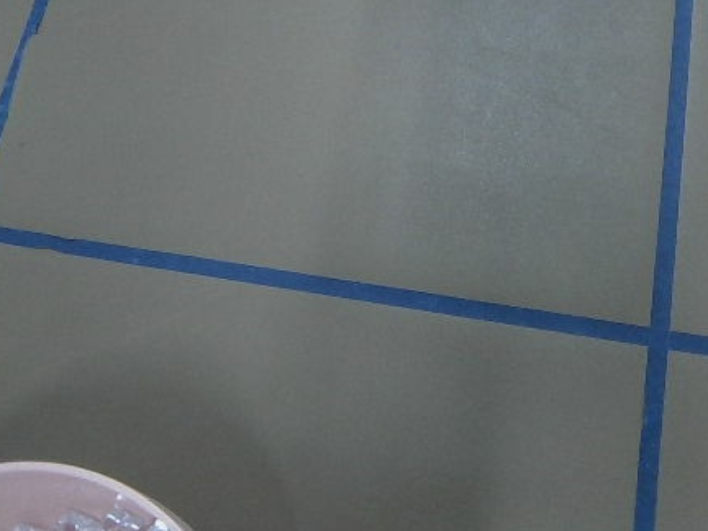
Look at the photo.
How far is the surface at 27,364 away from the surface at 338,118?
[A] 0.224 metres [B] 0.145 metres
[A] 0.224 metres

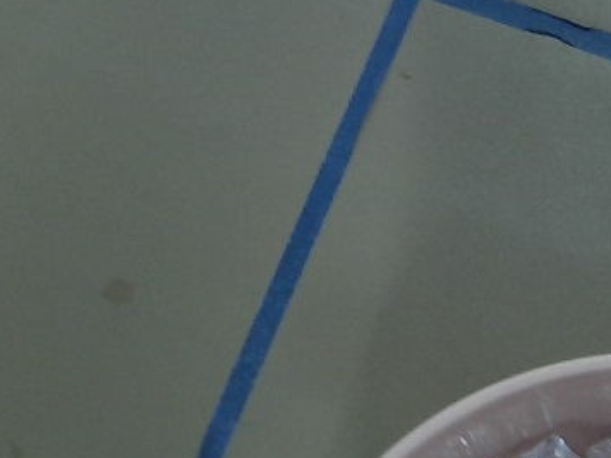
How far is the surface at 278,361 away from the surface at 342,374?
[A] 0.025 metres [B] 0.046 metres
[A] 0.025 metres

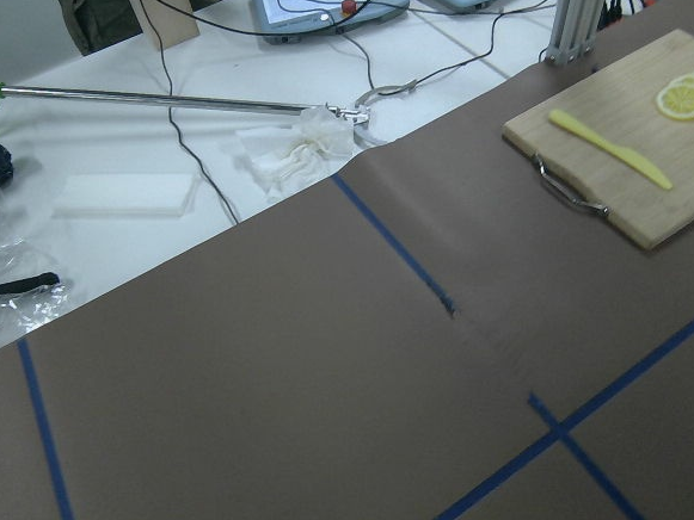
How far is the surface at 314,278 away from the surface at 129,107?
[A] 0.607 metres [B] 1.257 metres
[A] 0.607 metres

